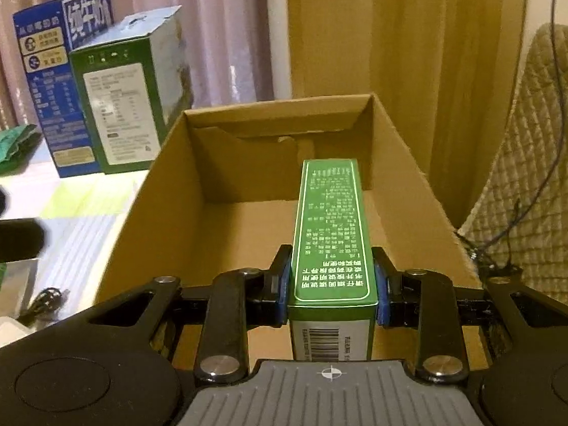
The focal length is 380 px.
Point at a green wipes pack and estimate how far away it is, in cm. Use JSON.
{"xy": [333, 291], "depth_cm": 10.7}
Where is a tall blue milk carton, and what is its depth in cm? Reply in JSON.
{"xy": [50, 29], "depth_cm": 39.9}
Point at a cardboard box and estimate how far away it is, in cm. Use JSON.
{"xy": [132, 75], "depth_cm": 45.6}
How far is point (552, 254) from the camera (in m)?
0.596
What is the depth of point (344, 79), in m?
0.711
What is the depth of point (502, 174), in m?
0.750
